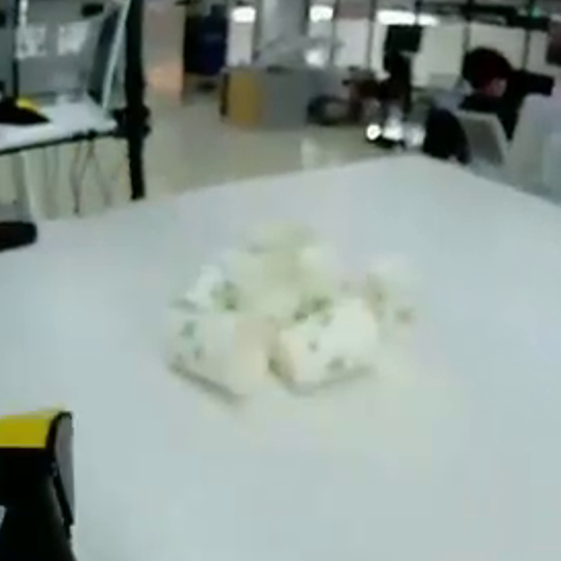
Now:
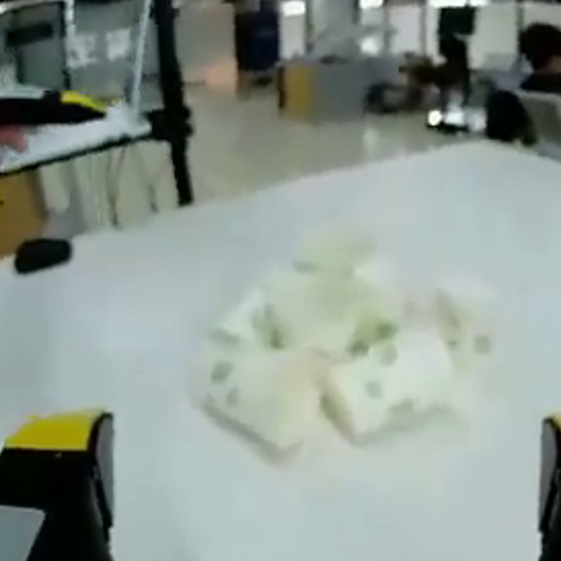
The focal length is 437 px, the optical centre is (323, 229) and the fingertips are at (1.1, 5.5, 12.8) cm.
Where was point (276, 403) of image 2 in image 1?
[233, 358]
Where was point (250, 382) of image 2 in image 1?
[212, 338]
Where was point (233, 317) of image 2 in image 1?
[194, 288]
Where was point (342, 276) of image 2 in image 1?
[289, 259]
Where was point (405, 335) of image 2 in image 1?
[340, 307]
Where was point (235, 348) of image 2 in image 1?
[196, 312]
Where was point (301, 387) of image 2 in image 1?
[253, 346]
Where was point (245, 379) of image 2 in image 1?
[208, 336]
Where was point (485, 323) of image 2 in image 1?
[407, 300]
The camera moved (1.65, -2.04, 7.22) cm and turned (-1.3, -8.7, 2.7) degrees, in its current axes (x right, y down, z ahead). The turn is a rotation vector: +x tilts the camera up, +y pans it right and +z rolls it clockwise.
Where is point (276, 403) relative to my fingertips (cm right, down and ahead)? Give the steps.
Match in image 1: (233, 358)
Lens distortion: too large to triangulate
Estimated depth ≈ 28.0 cm
Right of the camera ≈ -3.2 cm
Down from the camera ≈ 11.9 cm
From the fingertips = (right, down, depth) - fingertips = (-3.2, 11.9, 28.0) - (1.1, 5.5, 12.8) = (-4.3, 6.4, 15.2) cm
Would the fingertips close on that exact spot? no
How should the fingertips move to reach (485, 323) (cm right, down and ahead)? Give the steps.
Match in image 1: (407, 300)
Lens distortion: too large to triangulate
Estimated depth ≈ 32.1 cm
Right of the camera ≈ 12.8 cm
Down from the camera ≈ 7.4 cm
From the fingertips = (right, down, depth) - fingertips = (12.8, 7.4, 32.1) - (1.1, 5.5, 12.8) = (11.7, 1.9, 19.3) cm
Would the fingertips close on that exact spot? no
